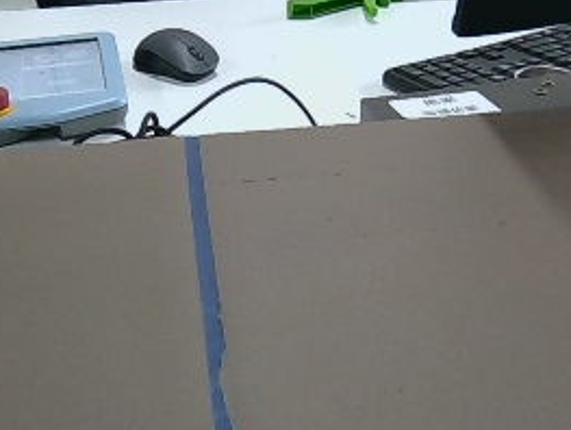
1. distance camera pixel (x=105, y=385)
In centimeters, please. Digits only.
46.0
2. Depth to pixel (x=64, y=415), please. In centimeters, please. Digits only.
44.1
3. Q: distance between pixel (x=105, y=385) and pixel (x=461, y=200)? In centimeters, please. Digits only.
26.1
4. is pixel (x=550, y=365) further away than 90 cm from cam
Nope
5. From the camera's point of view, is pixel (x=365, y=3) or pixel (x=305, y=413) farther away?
pixel (x=365, y=3)
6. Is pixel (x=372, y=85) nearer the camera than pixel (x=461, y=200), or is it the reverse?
pixel (x=461, y=200)
